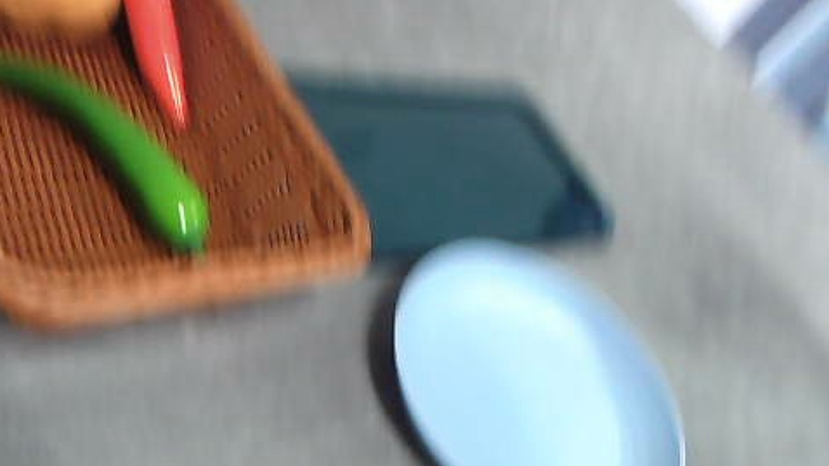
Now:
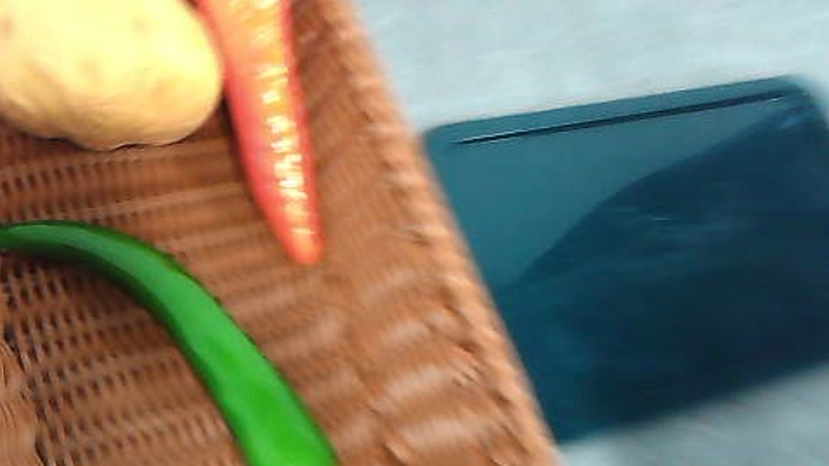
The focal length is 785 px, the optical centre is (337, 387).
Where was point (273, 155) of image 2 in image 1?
[155, 47]
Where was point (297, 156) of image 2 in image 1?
[173, 49]
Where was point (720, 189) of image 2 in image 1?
[465, 147]
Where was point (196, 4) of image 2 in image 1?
out of view
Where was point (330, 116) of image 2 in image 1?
[197, 26]
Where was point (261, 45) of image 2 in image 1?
out of view
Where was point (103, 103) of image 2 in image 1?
out of view
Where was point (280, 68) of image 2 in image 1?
out of view
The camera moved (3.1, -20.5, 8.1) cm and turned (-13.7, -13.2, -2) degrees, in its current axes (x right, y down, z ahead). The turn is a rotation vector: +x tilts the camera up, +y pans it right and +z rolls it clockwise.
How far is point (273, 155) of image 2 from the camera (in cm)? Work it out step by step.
Same point in image 1: (155, 47)
Lens distortion: small
With the camera's turn undone = (155, 47) rotated by (13.7, 13.2, 2) degrees = (344, -198)
Disparity in y = -198 - 155 = -353 px
Pixels from centre = -198 - 387 = -585 px
Depth = (focal length × move down - pixels from centre × move ahead) / disparity = (785 × (-20.5) - (-585) × 8.1) / (-353) = (-16092.5 - (-4738.5)) / (-353) = -11354 / (-353) = 32.2 cm
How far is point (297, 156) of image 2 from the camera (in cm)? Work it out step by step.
Same point in image 1: (173, 49)
Lens distortion: small
With the camera's turn undone = (173, 49) rotated by (13.7, 13.2, 2) degrees = (363, -197)
Disparity in y = -197 - 156 = -353 px
Pixels from centre = -197 - 387 = -584 px
Depth = (focal length × move down - pixels from centre × move ahead) / disparity = (785 × (-20.5) - (-584) × 8.1) / (-353) = (-16092.5 - (-4730.4)) / (-353) = -11362.1 / (-353) = 32.2 cm
